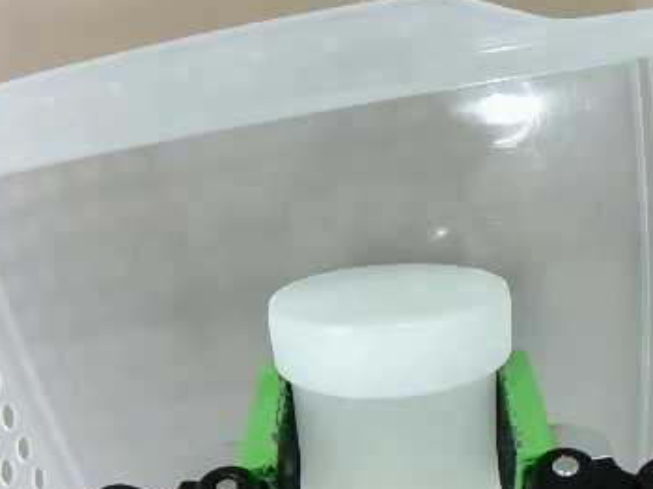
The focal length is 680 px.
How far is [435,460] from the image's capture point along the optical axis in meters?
0.129

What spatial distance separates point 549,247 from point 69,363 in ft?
0.440

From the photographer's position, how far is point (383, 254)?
16.8 cm

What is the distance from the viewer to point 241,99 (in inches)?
3.39

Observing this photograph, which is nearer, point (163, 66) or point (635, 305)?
point (163, 66)

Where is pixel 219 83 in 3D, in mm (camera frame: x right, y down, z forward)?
(-14, -21, 84)

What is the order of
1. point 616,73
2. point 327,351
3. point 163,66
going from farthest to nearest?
point 616,73 → point 327,351 → point 163,66

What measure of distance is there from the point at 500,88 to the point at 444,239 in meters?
0.040

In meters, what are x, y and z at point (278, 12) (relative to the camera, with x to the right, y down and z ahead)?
(-0.011, -0.054, 0.150)

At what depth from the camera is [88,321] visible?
0.579 ft

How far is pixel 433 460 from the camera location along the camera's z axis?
12.9cm

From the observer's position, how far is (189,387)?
0.183 meters

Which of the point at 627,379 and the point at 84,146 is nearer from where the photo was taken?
the point at 84,146

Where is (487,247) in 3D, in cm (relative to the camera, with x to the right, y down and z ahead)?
(4.0, 0.1, 16.6)

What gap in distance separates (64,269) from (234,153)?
0.057 meters

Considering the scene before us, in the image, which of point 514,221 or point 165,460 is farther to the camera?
point 165,460

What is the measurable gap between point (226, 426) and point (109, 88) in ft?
0.412

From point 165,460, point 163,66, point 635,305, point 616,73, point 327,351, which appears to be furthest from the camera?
point 165,460

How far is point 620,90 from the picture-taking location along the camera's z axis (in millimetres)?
151

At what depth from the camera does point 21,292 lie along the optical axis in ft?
0.570

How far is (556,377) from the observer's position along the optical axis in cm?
17.9

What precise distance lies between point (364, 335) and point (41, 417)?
11.6 centimetres

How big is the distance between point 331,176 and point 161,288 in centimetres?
5.3
